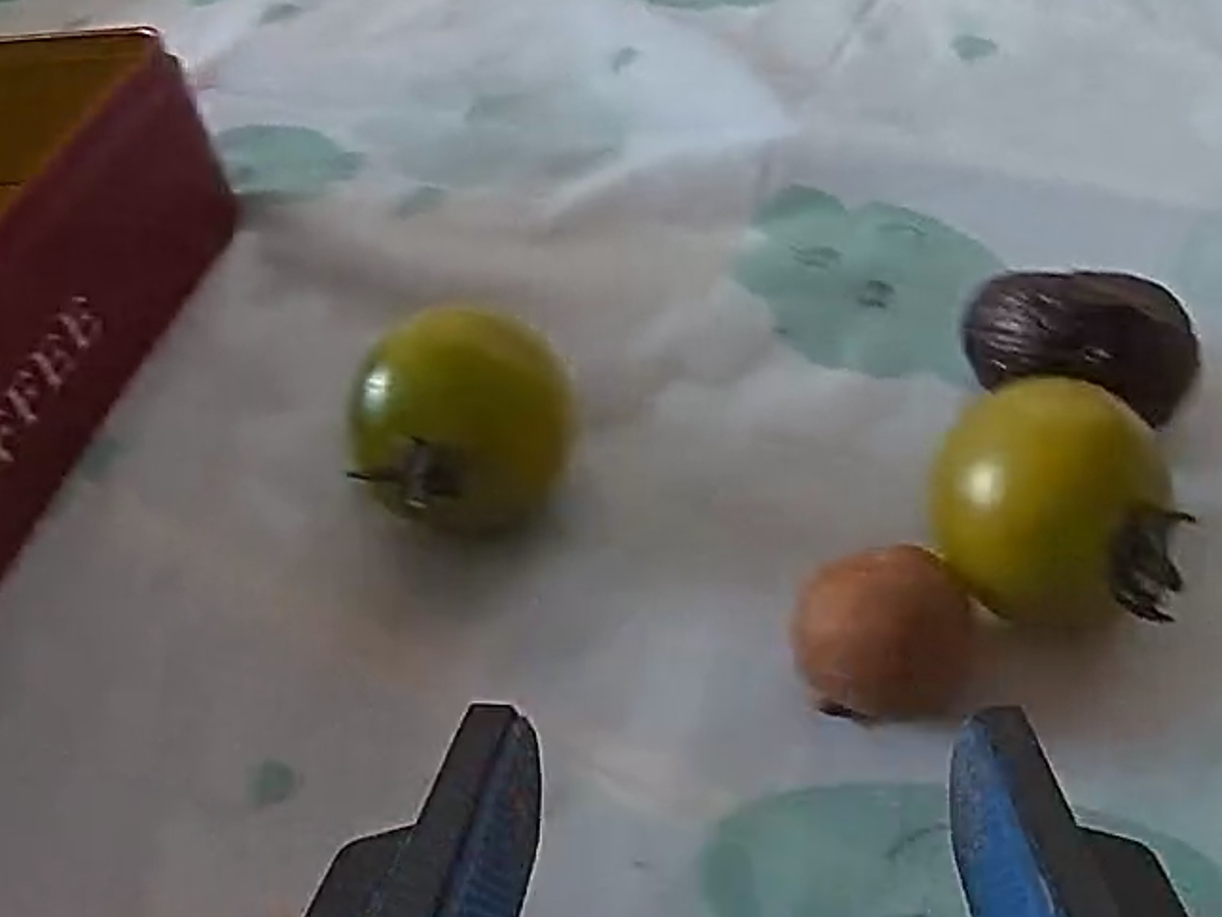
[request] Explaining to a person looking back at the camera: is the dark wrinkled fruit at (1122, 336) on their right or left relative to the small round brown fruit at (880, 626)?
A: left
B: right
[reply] A: left
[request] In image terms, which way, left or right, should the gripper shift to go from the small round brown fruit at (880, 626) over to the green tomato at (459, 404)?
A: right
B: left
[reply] B: left
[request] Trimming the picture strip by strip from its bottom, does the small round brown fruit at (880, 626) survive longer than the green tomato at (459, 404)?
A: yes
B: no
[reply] B: no
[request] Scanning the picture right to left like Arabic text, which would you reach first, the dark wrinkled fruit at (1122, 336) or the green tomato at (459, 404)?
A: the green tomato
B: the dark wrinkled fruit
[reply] B: the dark wrinkled fruit
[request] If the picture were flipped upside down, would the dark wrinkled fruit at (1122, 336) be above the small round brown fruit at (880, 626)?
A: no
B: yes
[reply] A: no
